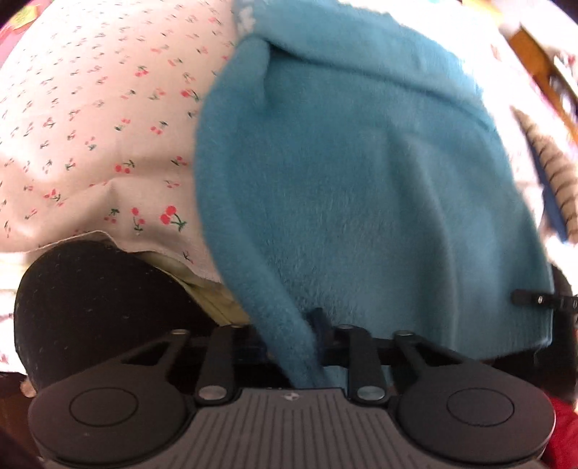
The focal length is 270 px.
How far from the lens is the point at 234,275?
0.121 meters

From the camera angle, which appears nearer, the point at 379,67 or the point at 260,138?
the point at 260,138

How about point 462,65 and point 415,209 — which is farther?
point 462,65

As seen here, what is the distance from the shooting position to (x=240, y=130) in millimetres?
165

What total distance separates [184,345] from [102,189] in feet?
0.456

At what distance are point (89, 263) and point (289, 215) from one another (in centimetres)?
12.3

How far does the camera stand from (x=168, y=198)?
0.168m

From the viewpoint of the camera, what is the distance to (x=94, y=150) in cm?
15.7

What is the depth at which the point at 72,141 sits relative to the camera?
0.157 m

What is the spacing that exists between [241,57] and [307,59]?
0.240 feet

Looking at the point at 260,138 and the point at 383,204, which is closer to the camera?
the point at 260,138

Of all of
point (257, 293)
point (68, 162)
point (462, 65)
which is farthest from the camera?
point (462, 65)

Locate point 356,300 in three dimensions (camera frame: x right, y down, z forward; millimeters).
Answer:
(41, 32, 165)

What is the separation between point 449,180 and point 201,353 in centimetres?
26.3

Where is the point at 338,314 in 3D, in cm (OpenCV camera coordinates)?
(2.9, 4.0, 16.2)

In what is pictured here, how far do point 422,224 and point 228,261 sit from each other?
0.155 meters

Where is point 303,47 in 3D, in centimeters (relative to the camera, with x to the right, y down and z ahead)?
(1.2, -19.8, 20.8)

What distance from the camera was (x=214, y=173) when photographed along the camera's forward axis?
137 mm

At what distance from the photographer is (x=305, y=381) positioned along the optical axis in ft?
0.370

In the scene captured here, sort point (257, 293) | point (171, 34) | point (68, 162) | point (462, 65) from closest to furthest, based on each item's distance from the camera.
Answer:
point (257, 293)
point (68, 162)
point (171, 34)
point (462, 65)

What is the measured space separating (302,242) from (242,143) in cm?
7.6

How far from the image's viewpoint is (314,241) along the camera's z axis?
0.170m

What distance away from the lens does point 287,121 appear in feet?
0.612
